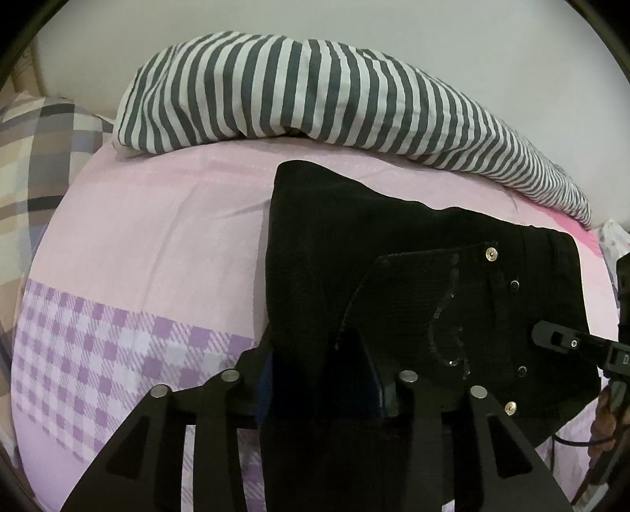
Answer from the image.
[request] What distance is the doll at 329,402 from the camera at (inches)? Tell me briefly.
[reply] I can't tell, because I don't see any doll.
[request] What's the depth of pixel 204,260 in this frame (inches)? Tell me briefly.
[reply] From where the picture was taken, pixel 204,260 is about 6.0 inches away.
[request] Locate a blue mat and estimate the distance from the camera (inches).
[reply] I can't answer that: there isn't a blue mat in the photo.
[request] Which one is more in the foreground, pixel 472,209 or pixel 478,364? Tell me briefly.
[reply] Pixel 472,209 and pixel 478,364 differ in depth, and the closer of them is pixel 478,364.
